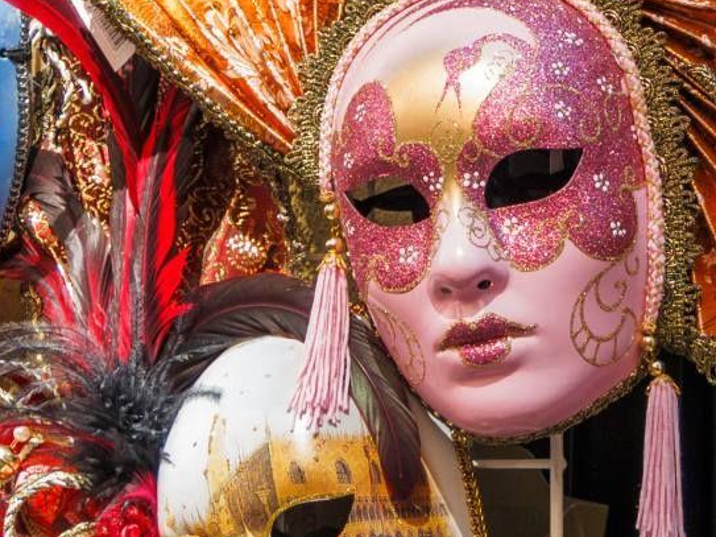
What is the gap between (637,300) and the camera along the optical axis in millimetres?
1187

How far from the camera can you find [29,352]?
1367 millimetres

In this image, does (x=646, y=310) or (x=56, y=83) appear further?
(x=56, y=83)

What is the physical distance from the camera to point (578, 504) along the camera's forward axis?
4.58ft

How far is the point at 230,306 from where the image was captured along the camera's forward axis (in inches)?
51.7

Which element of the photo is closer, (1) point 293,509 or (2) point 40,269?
(1) point 293,509

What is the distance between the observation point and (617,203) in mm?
1162

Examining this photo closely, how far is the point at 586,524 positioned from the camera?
139 centimetres

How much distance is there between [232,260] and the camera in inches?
55.6

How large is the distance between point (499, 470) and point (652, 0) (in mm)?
374

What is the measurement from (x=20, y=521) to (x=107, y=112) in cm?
33

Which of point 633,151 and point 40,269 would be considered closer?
point 633,151

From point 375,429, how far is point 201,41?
0.32 m

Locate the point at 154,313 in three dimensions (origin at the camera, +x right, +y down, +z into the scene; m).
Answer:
(-0.15, 0.03, 1.35)

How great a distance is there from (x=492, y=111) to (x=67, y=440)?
0.41 m

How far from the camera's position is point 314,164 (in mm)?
1289

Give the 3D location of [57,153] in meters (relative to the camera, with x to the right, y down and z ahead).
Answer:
(-0.25, -0.10, 1.53)

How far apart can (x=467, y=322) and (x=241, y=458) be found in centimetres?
18

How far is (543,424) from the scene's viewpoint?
1.20 metres

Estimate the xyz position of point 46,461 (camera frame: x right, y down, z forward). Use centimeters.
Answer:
(-23, 14, 135)

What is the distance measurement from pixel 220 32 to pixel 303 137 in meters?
0.11
